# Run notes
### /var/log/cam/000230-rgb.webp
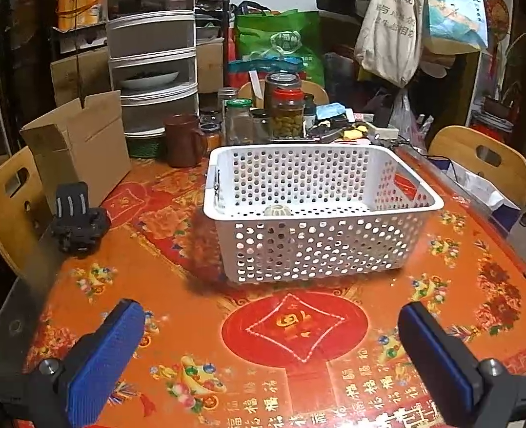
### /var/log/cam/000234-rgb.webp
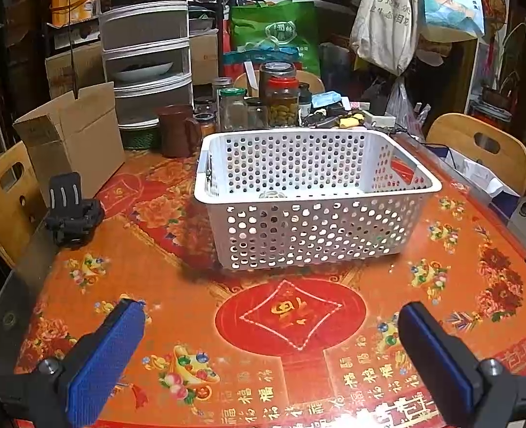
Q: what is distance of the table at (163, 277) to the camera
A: 38.5 centimetres
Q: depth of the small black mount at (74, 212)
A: 41.7 centimetres
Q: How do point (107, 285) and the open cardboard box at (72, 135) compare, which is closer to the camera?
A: point (107, 285)
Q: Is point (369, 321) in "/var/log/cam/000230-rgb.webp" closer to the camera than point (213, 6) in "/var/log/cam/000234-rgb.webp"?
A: yes
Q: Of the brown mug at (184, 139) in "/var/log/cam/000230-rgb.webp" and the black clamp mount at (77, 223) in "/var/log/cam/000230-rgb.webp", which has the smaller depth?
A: the black clamp mount
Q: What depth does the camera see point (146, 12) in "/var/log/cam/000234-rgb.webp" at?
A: 53.8 centimetres
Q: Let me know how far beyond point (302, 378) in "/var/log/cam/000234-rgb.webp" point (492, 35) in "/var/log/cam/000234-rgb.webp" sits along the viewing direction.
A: 124.1 centimetres
